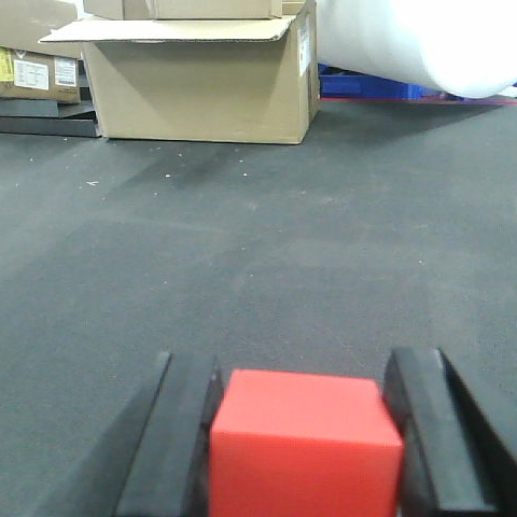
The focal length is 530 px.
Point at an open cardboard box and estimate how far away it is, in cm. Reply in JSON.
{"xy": [201, 91], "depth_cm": 106.8}
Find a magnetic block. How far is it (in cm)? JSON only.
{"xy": [307, 442], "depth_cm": 8.8}
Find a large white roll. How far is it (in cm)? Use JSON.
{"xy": [459, 37], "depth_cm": 102.4}
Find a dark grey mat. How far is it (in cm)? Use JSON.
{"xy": [383, 238], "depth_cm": 72.4}
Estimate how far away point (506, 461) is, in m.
0.07
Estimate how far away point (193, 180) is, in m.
0.94
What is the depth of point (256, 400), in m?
0.10
